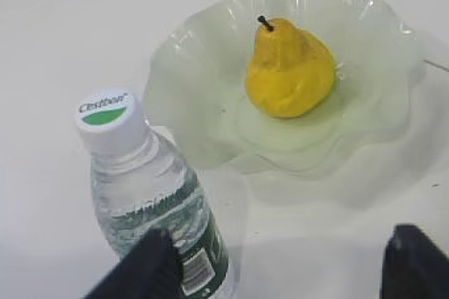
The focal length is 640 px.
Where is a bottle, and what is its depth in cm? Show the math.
Pixel: (146, 188)
Edges: (104, 232), (202, 190)
Size in the image = √((202 - 104)² + (232 - 190)²) = 107 px
Physical size ≈ 5.6 cm
Depth = focal length × physical size / size in the image = 640 × 5.6 / 107 = 33.5 cm
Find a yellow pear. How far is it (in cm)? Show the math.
Pixel: (289, 79)
Edges: (281, 116), (301, 29)
Size in the image = √((301 - 281)² + (116 - 29)²) = 89 px
Physical size ≈ 7.1 cm
Depth = focal length × physical size / size in the image = 640 × 7.1 / 89 = 51.1 cm
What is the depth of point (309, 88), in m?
0.51
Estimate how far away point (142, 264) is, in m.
0.10
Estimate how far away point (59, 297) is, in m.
0.45
